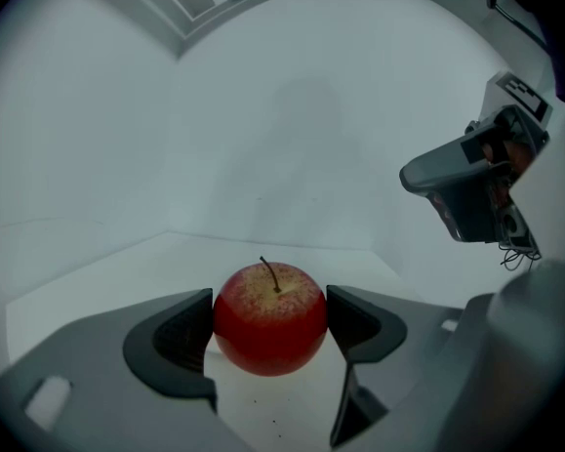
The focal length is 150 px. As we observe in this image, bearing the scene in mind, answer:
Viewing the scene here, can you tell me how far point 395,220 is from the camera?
1.469 ft

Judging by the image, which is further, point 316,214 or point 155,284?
point 316,214

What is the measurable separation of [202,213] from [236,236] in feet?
0.525

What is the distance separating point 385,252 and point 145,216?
0.903 m

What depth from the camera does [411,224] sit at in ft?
1.455

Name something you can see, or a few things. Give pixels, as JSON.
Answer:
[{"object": "short stem", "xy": [276, 287]}]

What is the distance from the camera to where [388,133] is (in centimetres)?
37.6

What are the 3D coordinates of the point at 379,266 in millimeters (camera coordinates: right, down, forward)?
(283, 119, 386)

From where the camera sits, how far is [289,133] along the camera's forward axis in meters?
0.413

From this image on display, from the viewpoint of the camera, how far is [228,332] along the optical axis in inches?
2.42

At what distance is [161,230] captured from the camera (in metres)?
0.511

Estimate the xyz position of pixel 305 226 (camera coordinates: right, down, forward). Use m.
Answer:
(0.078, 0.003, 0.487)

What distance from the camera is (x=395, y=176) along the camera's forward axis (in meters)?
0.411

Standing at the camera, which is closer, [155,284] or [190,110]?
[155,284]

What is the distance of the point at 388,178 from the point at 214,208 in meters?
0.612

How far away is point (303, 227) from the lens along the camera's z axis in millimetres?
488

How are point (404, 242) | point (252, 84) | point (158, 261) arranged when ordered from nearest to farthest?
1. point (158, 261)
2. point (252, 84)
3. point (404, 242)

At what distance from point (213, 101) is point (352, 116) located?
0.486 metres
